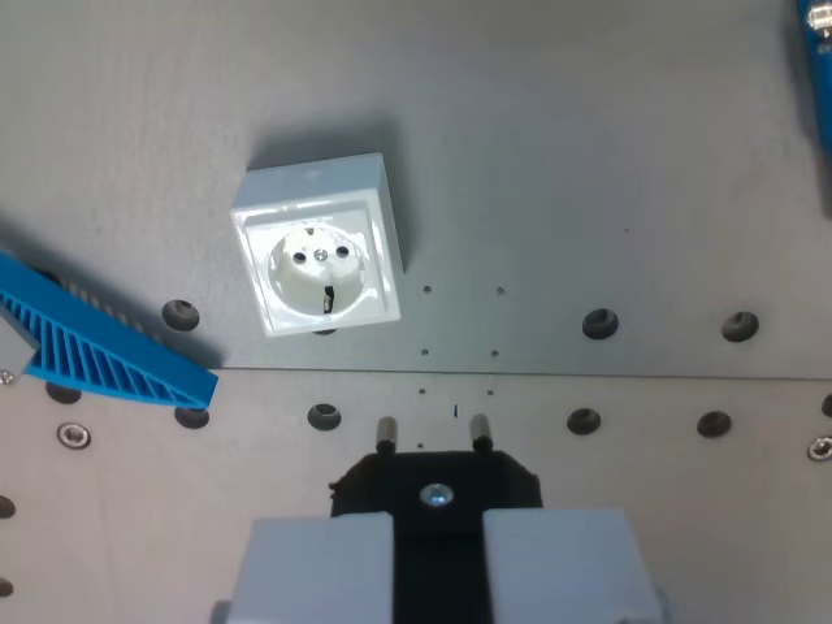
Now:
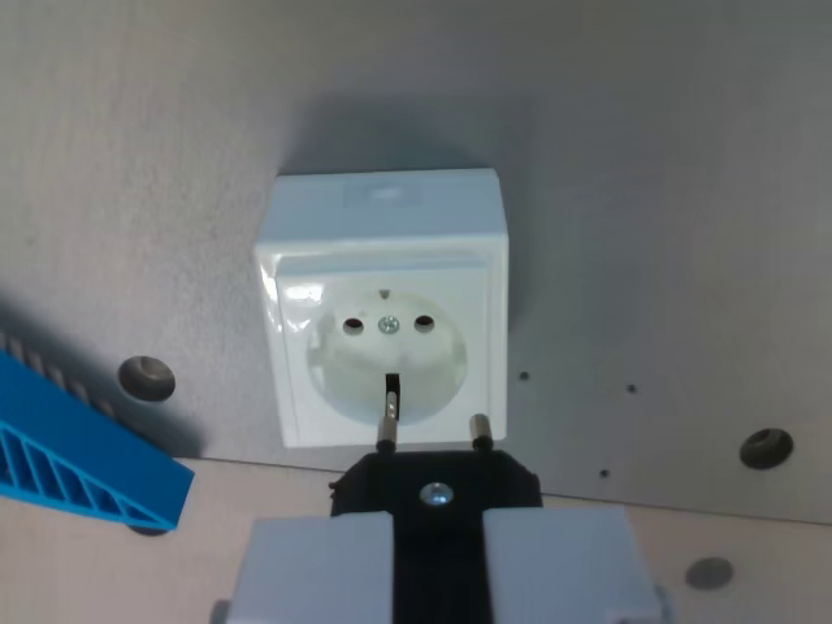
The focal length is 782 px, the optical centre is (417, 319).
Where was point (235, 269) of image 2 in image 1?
[228, 235]
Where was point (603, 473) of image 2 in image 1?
[494, 353]
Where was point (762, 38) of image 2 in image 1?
[530, 53]
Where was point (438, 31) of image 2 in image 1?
[331, 72]
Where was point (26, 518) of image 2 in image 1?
[110, 424]
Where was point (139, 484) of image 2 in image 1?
[182, 380]
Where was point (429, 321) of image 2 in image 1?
[346, 250]
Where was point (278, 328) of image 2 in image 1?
[250, 260]
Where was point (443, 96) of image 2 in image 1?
[341, 111]
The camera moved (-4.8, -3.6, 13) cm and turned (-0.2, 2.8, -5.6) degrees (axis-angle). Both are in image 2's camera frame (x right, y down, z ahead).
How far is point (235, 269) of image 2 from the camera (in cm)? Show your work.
Same point in image 1: (228, 235)
Lens distortion: small
With the camera's turn undone = (228, 235) rotated by (0.2, -2.8, 5.6) degrees = (196, 211)
Parallax in y = 211 - 269 = -58 px
Pixels from centre = 211 - 319 = -108 px
Depth = (focal length * move down - pixels from centre * move ahead) / parallax = (782 * (-3.6) - (-108) * 13) / (-58) = (-2815.2 - (-1404)) / (-58) = -1411.2 / (-58) = 24.3 cm
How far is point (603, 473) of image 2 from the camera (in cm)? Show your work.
Same point in image 1: (494, 353)
Lens distortion: small
With the camera's turn undone = (494, 353) rotated by (0.2, -2.8, 5.6) degrees = (452, 356)
Parallax in x = 452 - 603 = -151 px
Pixels from centre = 452 - 417 = 35 px
Depth = (focal length * move right - pixels from centre * move ahead) / parallax = (782 * (-4.8) - 35 * 13) / (-151) = (-3753.6 - 455) / (-151) = -4208.6 / (-151) = 27.9 cm
